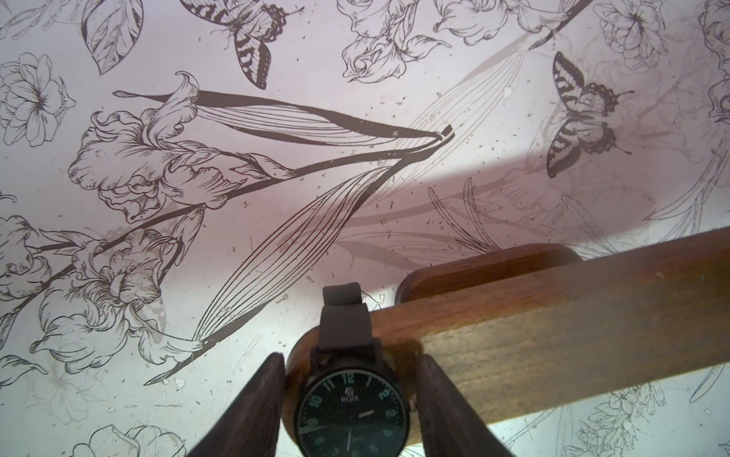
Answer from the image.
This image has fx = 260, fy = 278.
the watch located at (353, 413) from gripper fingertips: 1.8 centimetres.
